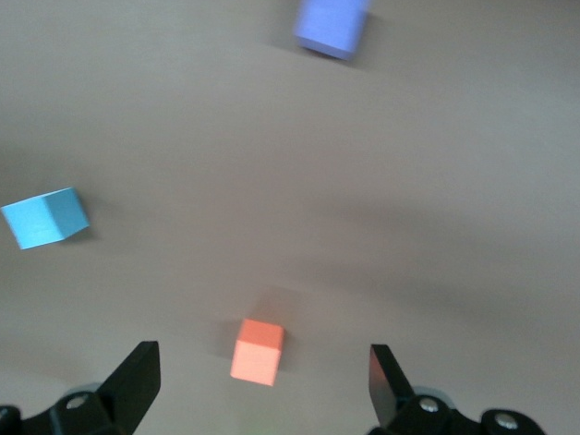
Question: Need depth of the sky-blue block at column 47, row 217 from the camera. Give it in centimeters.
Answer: About 45.7cm.

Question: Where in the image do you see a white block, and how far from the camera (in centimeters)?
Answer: Not in the image.

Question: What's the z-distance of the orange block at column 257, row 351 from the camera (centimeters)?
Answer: About 49.7cm.

